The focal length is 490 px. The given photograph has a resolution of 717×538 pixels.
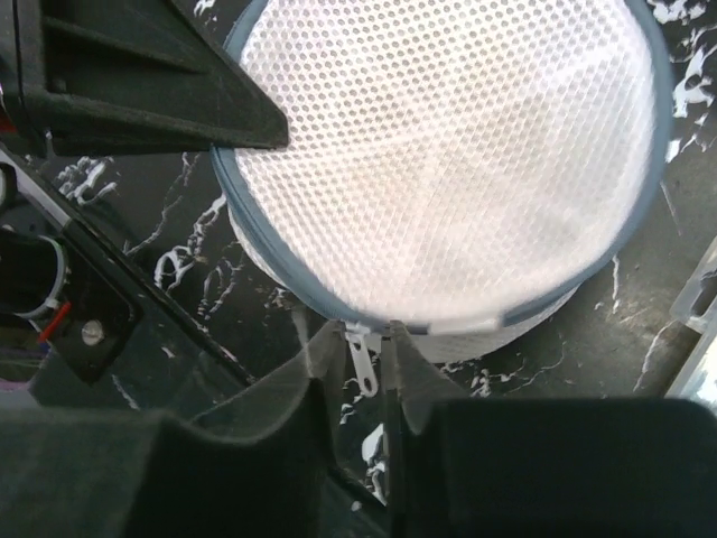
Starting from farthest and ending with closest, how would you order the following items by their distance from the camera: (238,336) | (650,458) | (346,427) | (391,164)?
(238,336)
(346,427)
(391,164)
(650,458)

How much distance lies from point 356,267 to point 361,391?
0.422 ft

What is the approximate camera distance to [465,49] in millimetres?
185

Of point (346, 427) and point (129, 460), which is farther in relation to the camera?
point (346, 427)

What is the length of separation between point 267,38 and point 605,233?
0.462ft

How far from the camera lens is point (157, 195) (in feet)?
1.26

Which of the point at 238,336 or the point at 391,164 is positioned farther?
the point at 238,336

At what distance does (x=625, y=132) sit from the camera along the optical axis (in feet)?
0.53

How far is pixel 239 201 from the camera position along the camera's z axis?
0.18 metres

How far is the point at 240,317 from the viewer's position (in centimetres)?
33.1

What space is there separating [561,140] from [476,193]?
0.04m

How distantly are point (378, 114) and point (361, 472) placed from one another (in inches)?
7.73

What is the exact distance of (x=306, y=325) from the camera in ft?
1.01

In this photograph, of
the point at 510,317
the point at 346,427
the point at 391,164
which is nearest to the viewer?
the point at 510,317

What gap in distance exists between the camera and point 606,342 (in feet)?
0.78

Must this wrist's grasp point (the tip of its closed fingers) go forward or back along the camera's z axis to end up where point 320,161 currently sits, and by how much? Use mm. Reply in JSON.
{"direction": "forward", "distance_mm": 38}

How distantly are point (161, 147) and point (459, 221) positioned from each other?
4.32 inches

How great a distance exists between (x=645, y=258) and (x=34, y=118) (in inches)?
10.20

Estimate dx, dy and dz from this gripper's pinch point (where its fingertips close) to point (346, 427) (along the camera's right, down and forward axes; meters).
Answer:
(-0.007, 0.074, 0.136)

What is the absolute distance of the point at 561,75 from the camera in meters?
0.17

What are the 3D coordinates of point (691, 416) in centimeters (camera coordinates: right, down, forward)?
(2.3, 1.0, 3.2)

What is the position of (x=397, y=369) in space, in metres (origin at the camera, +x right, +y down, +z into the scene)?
(0.008, 0.021, 0.099)

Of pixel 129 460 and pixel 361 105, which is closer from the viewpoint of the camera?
pixel 129 460

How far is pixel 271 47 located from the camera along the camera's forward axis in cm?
18.5

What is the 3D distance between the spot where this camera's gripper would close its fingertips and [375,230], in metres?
0.05

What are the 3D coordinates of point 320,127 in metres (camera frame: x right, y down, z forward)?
(-0.014, -0.054, 0.189)

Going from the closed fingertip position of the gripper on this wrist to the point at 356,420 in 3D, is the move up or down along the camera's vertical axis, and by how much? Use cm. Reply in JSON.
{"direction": "down", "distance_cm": 7.0}
